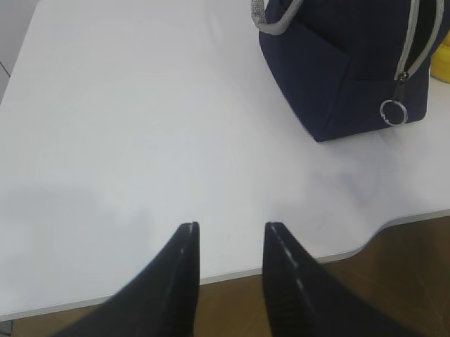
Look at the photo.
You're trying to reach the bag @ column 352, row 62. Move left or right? right
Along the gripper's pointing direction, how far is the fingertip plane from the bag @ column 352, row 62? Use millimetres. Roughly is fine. 240
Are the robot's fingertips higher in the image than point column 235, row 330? yes
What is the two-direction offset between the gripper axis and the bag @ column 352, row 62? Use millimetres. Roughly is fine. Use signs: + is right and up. 117, 38
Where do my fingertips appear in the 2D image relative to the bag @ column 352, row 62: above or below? below
